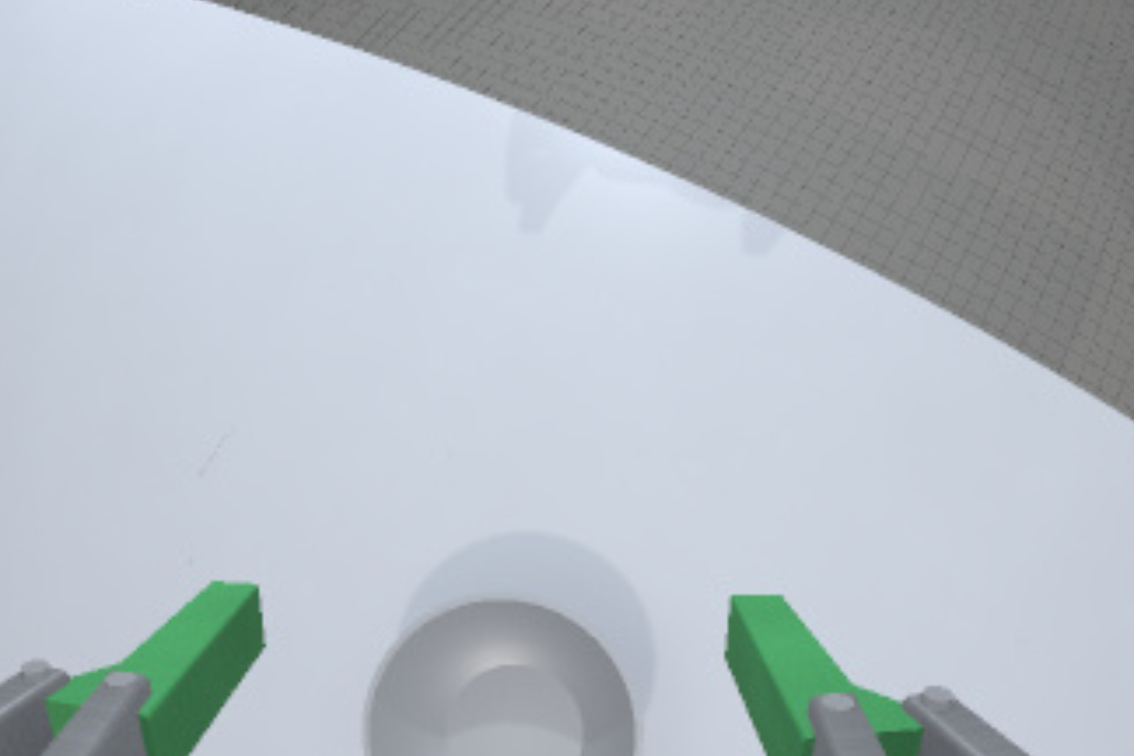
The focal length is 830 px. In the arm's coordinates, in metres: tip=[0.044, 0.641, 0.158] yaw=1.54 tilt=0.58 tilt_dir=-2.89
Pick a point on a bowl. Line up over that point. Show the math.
Bowl: pixel (502, 733)
Going straight down, the gripper lands at: (602, 680)
Offset right in the picture ≈ -0.043 m
Offset up in the picture ≈ -0.022 m
Picture right, in the arm's axes = (cos(yaw), sin(yaw)) = (cos(1.54), sin(1.54)) = (0.031, 1.000)
Picture up, in the arm's axes = (-sin(yaw), cos(yaw)) = (-1.000, 0.031)
Move = offset right × picture right + offset up × picture up = -0.043 × (0.031, 1.000) + (-0.022) × (-1.000, 0.031) = (0.021, -0.044) m
New position = tip + move = (0.044, 0.641) + (0.021, -0.044) = (0.065, 0.597) m
Length of the move = √(0.021² + (-0.044)²) = 0.049 m
Already lined up (within 0.02 m)? 0.049 ≥ 0.02, so no
